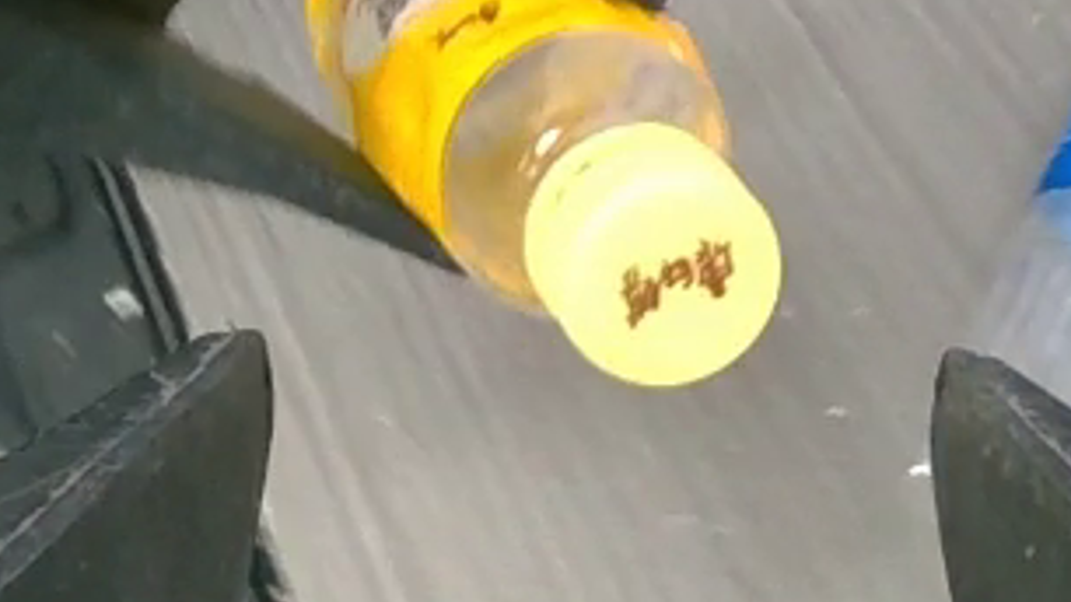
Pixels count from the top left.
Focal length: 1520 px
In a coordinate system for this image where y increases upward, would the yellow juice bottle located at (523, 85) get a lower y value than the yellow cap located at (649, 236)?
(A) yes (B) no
B
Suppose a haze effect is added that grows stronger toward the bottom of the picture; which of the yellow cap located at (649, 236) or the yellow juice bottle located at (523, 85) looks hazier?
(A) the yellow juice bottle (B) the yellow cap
B
